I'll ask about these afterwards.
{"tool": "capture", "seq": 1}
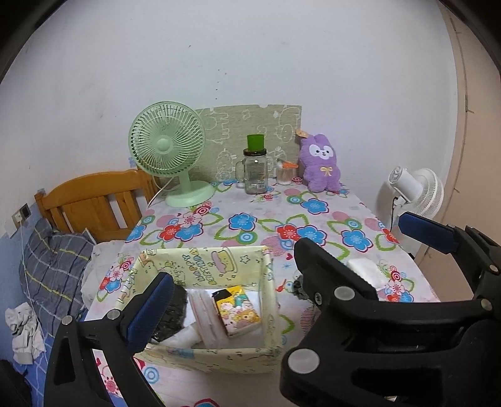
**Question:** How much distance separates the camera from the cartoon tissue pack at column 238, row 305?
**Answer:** approx. 25.7cm

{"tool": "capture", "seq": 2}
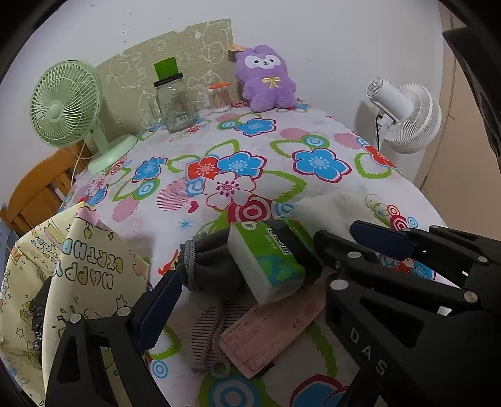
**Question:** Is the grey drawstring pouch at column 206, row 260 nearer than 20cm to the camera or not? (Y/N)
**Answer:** Y

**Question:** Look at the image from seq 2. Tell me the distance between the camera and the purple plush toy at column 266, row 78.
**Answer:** approx. 37.0cm

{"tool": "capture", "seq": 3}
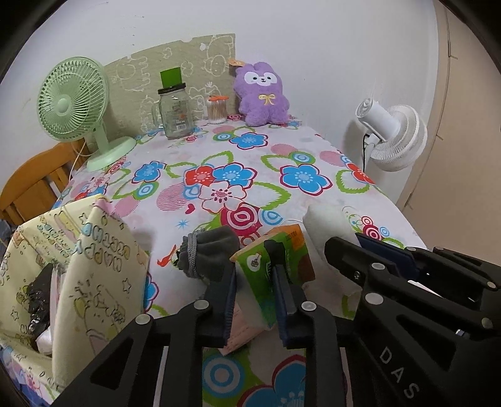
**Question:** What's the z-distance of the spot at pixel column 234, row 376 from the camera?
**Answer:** approx. 11.4cm

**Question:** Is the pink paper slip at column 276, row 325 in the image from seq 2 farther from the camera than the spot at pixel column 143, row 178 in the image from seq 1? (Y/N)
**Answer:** N

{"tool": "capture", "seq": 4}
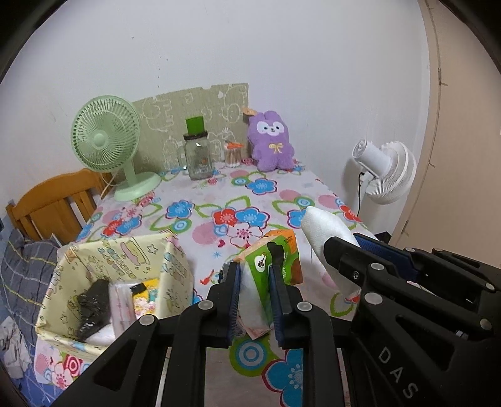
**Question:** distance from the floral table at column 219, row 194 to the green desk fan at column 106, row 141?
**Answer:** approx. 33.5cm

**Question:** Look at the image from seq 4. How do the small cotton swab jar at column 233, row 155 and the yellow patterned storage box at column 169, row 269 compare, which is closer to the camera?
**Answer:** the yellow patterned storage box

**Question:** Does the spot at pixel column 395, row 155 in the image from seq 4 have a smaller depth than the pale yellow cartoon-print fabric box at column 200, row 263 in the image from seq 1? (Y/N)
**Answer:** N

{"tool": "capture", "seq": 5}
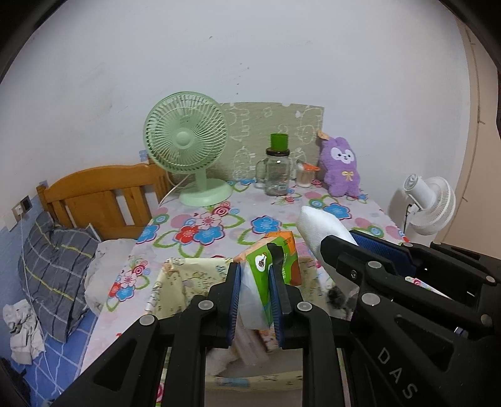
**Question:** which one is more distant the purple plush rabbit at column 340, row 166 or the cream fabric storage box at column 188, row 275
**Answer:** the purple plush rabbit

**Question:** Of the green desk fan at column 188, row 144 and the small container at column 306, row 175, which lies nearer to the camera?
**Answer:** the green desk fan

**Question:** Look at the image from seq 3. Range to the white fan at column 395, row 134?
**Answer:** approx. 49.4cm

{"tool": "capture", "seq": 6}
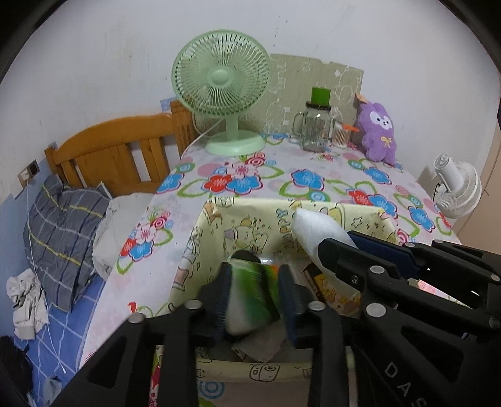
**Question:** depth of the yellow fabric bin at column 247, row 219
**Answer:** approx. 20.0cm

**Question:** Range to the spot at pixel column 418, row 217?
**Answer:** approx. 31.2cm

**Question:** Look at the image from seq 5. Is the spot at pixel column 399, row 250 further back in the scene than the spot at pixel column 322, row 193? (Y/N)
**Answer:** N

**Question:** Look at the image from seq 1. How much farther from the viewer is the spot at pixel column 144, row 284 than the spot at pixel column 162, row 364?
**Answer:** approx. 6.4cm

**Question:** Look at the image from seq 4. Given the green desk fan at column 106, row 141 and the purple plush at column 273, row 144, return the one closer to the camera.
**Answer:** the green desk fan

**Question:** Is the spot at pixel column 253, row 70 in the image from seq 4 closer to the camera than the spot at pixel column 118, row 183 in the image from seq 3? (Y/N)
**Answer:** N

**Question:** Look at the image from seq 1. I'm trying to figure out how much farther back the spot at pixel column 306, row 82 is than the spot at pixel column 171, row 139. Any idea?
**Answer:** approx. 12.7cm

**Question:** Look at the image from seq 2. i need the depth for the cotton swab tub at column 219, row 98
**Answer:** approx. 42.9cm

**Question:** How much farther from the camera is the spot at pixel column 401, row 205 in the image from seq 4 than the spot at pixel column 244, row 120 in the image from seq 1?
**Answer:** 45.8cm

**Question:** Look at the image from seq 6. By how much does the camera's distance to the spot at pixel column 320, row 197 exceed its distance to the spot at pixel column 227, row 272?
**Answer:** approx. 24.7cm

